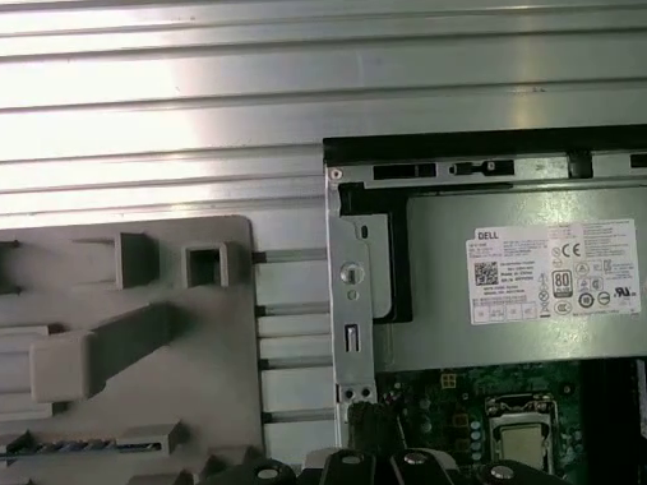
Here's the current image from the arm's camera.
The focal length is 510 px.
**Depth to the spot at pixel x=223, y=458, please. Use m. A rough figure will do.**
~0.37 m

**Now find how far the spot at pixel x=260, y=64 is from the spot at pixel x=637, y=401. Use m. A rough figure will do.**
~0.37 m

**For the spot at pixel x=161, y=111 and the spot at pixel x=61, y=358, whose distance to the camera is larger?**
the spot at pixel x=161, y=111

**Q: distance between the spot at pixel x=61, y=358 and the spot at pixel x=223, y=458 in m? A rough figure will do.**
~0.17 m

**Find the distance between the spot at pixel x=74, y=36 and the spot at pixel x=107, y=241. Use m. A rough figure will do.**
~0.16 m

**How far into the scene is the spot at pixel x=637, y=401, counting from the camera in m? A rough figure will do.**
~0.35 m

